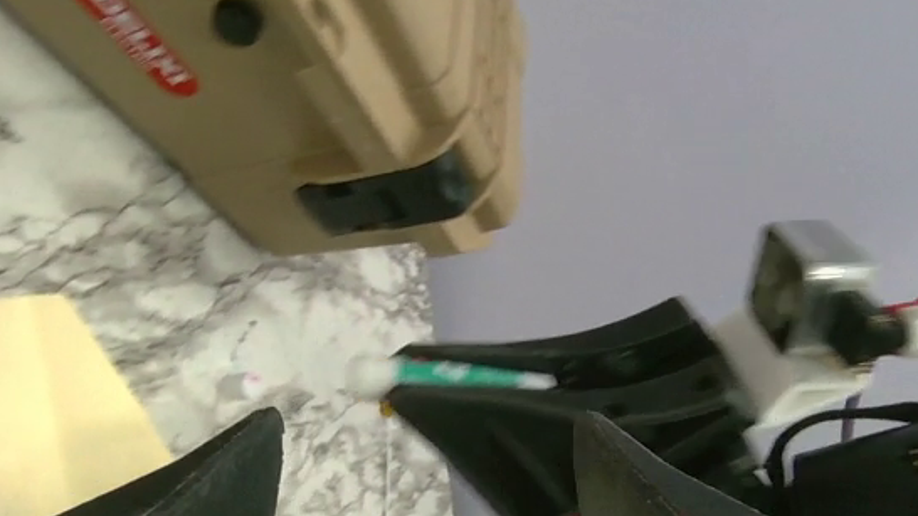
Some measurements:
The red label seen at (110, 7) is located 31.6 cm from the end effector's fingertips.
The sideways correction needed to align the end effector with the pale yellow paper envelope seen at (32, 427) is 21.8 cm to the left.
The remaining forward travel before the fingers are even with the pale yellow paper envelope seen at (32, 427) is 10.6 cm.
